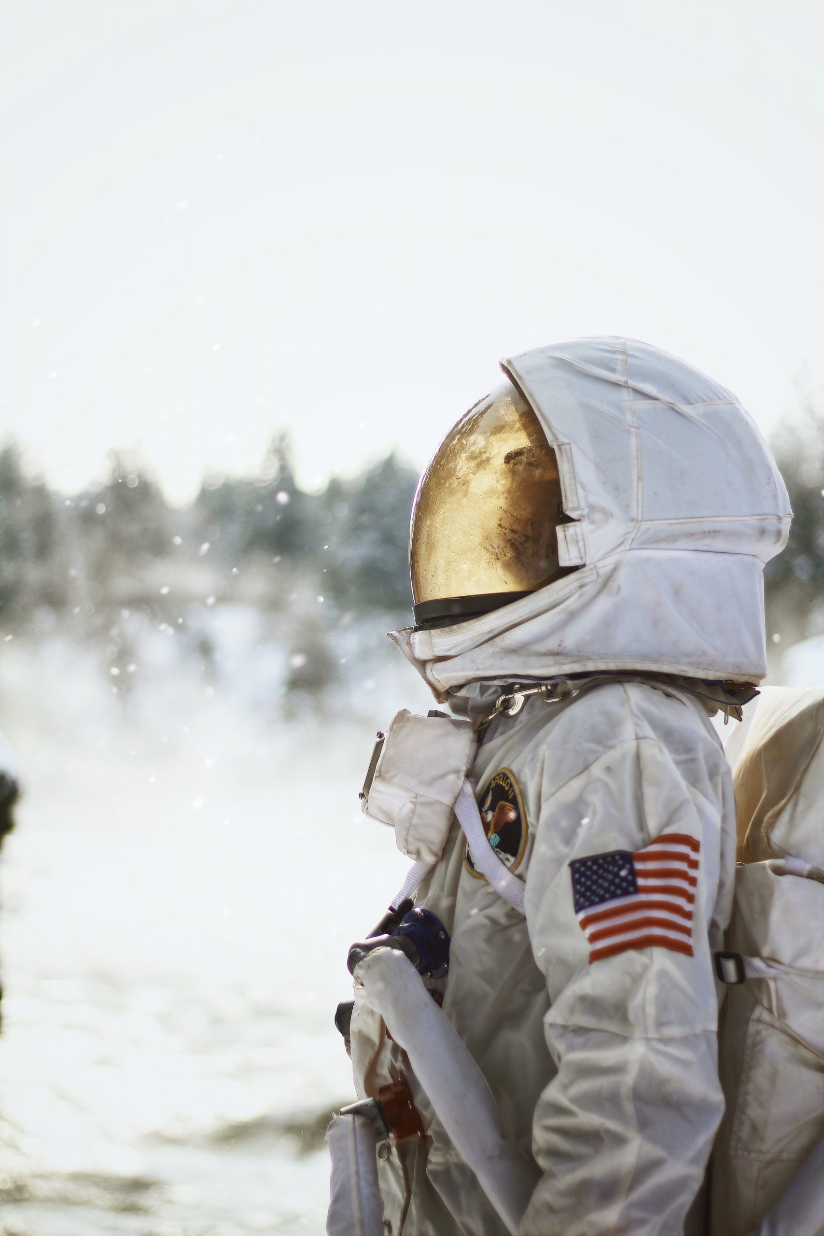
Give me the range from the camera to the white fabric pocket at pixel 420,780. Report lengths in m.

About 1.210 m.

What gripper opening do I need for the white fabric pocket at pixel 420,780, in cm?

About 9.0 cm.

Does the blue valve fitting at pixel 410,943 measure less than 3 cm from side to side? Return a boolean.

False

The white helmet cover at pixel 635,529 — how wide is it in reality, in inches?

About 12.8 in.

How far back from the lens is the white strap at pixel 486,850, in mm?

About 1146 mm.

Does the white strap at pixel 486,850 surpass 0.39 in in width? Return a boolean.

True

